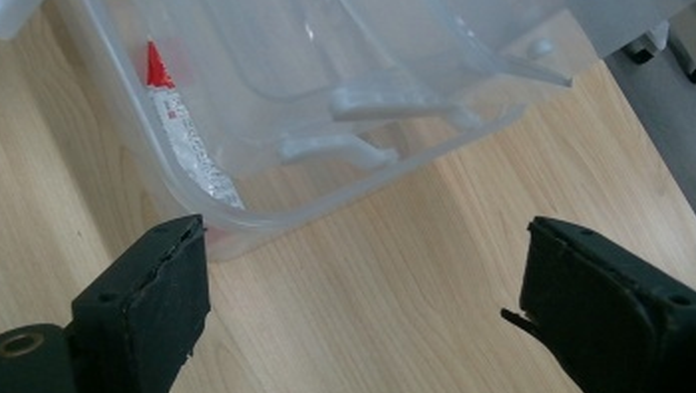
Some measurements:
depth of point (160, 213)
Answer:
22.7 cm.
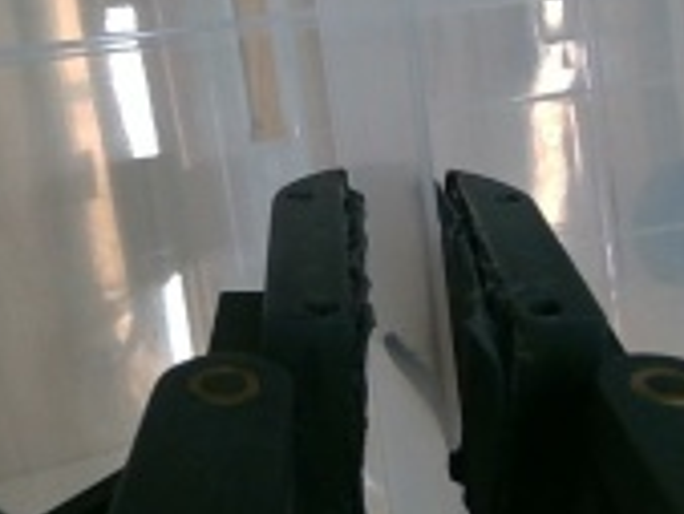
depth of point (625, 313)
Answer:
33.4 cm.
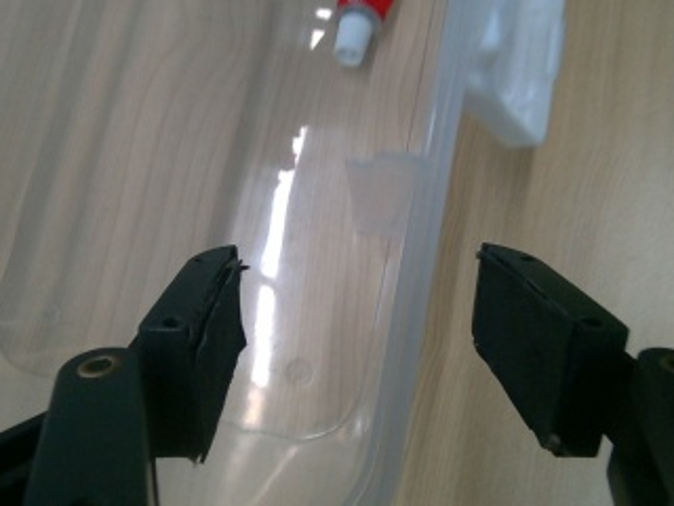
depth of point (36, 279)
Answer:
20.6 cm.
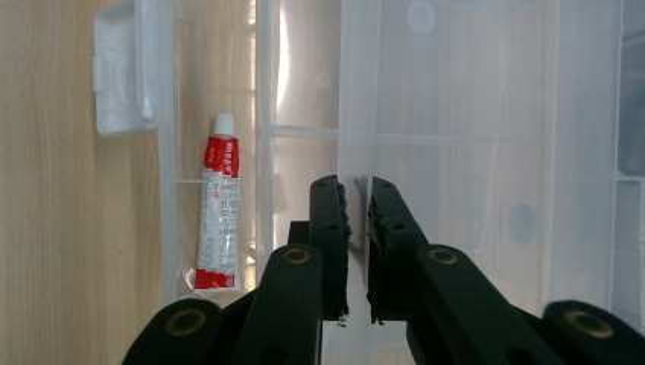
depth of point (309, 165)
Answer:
27.9 cm.
